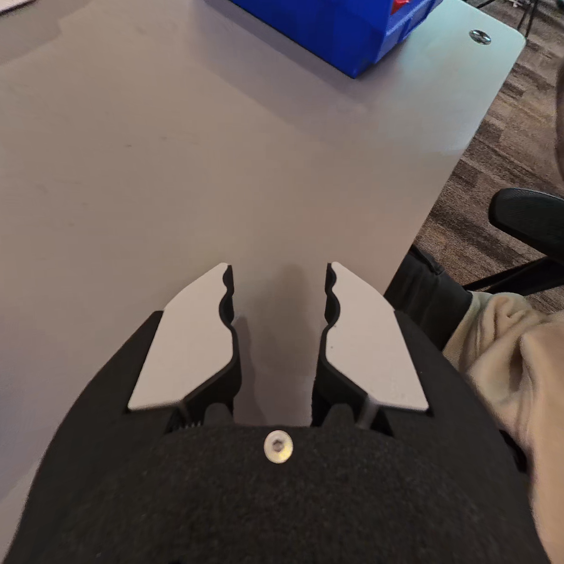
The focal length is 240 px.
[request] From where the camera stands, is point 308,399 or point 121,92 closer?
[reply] Point 308,399
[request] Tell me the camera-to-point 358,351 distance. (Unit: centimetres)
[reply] 7.5 cm
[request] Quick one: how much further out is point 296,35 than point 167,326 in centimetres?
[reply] 20.8 cm
